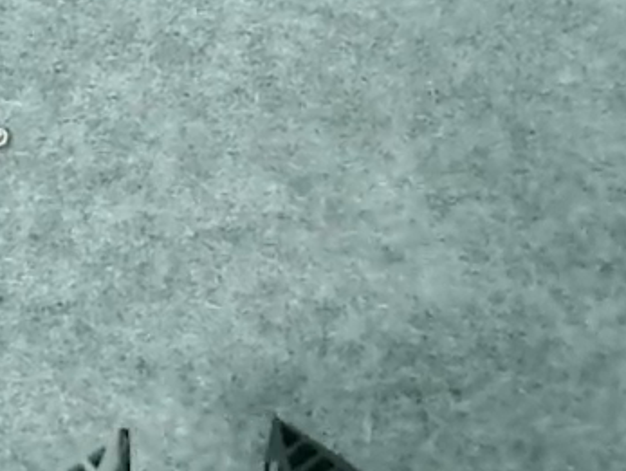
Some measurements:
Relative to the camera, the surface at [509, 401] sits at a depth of 17.3 cm.
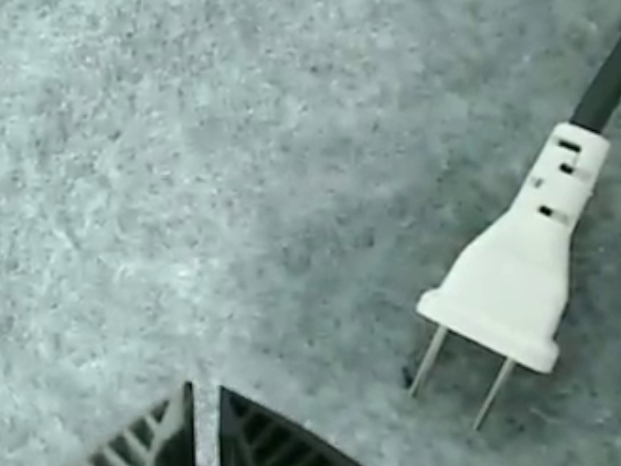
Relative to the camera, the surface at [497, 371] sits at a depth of 13.9 cm.
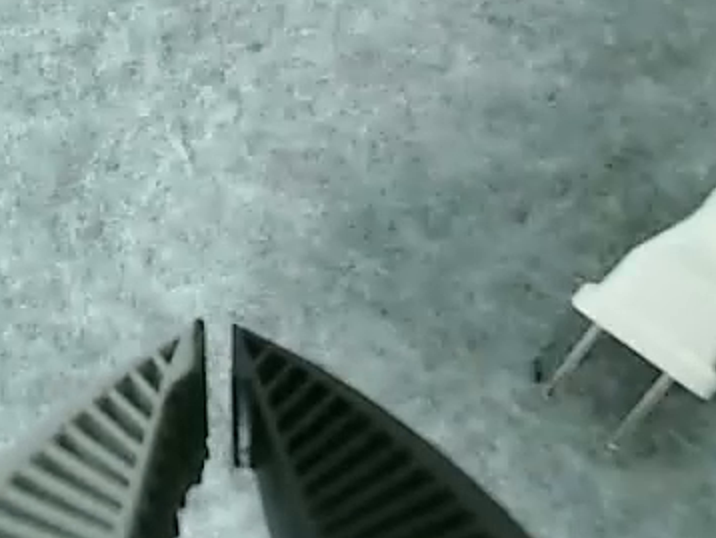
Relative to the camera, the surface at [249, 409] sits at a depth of 11.2 cm.
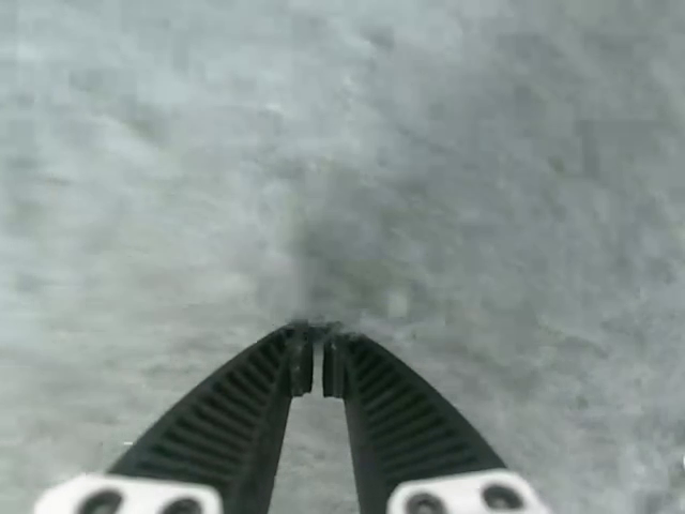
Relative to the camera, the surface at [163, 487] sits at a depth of 7.3 cm.
